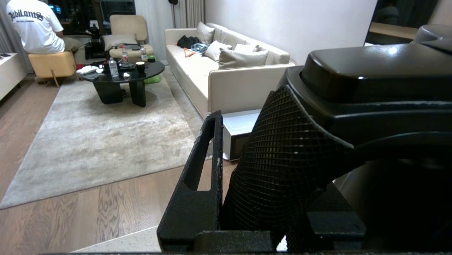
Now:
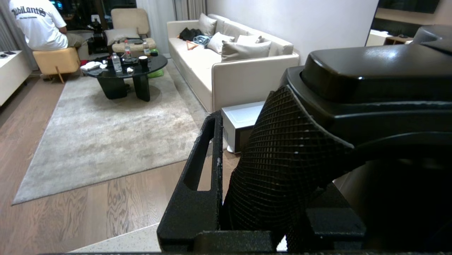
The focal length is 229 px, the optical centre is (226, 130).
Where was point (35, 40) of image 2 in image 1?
[31, 44]
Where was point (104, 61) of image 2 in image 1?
[101, 66]
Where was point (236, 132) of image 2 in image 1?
[232, 140]
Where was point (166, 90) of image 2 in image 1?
[162, 96]
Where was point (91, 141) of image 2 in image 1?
[84, 145]
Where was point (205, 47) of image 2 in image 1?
[203, 55]
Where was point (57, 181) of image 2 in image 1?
[46, 186]
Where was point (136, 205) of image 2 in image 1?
[128, 211]
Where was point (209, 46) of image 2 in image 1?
[206, 54]
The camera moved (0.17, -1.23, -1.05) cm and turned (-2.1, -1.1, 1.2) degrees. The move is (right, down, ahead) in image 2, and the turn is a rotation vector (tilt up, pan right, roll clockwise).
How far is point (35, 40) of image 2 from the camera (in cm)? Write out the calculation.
Same point in image 1: (31, 44)
Lens distortion: small
With the camera's turn undone = (31, 44) rotated by (2.1, 1.1, -1.2) degrees = (34, 40)
Disparity in x = 34 - 35 = -1 px, too small to triangulate
Depth ≈ 297.1 cm
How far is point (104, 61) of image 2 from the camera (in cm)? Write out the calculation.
Same point in image 1: (101, 66)
Lens distortion: small
With the camera's turn undone = (101, 66) rotated by (2.1, 1.1, -1.2) degrees = (104, 60)
Disparity in y = 60 - 61 = -1 px, too small to triangulate
Depth ≈ 254.0 cm
